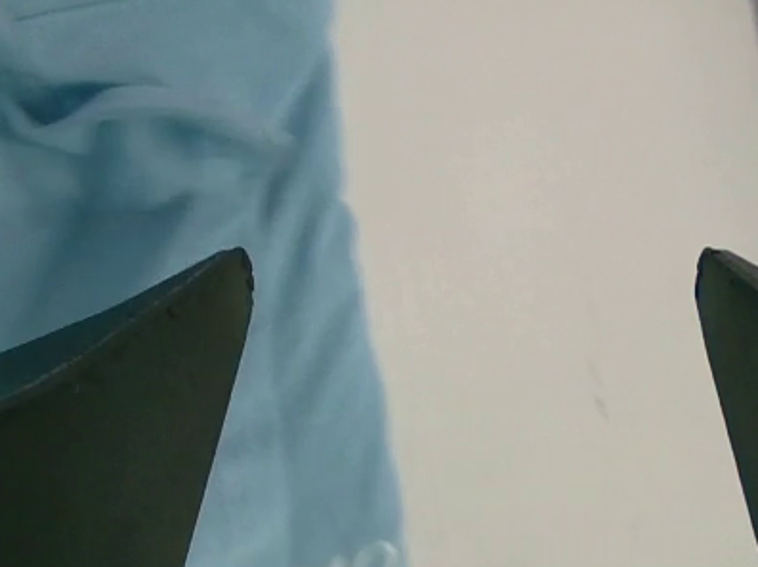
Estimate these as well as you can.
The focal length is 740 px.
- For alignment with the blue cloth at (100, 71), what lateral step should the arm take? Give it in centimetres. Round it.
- left: 10 centimetres
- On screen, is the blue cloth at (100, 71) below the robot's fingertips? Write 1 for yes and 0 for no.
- 0
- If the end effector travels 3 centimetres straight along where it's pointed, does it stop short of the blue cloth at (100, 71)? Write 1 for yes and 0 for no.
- 1
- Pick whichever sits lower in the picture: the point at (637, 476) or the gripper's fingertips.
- the point at (637, 476)
